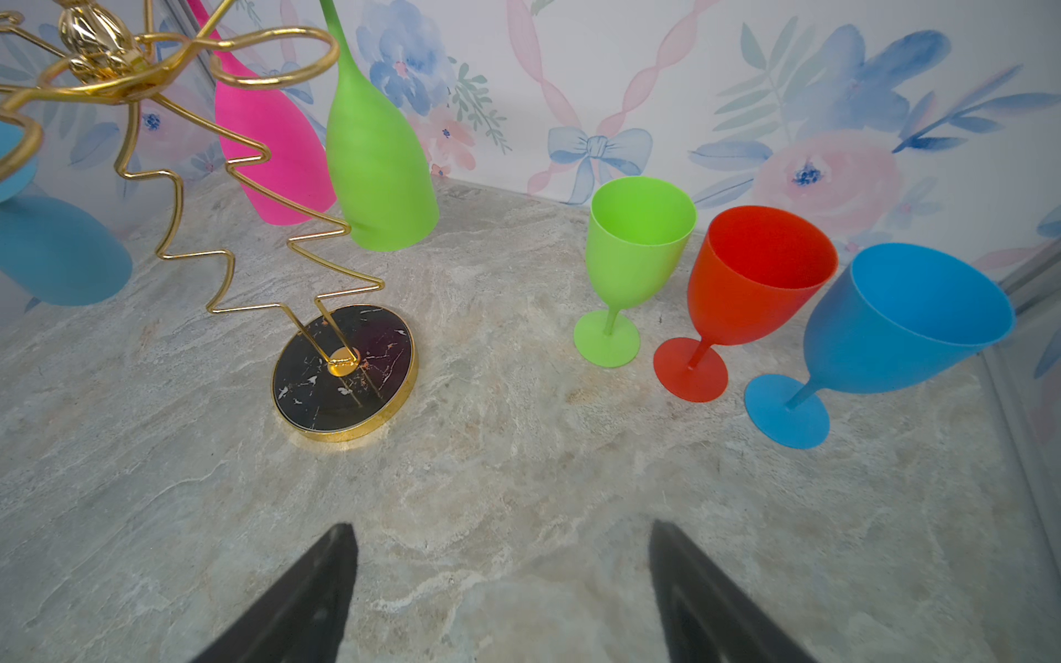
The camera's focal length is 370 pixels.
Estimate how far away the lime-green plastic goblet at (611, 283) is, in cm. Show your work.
Physical size ≈ 18.4 cm
Edges: (580, 352), (658, 179)
Size in pixels = √((658 - 580)² + (352 - 179)²) = 190 px
Distance = focal length · physical size / size in pixels = 370 · 18.4 / 190 = 35.8 cm
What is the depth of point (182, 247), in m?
0.566
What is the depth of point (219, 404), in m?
0.411
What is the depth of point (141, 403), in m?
0.416
